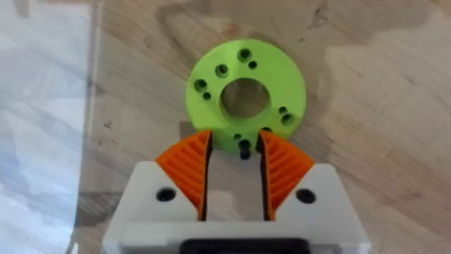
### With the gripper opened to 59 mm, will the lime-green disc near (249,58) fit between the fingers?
no

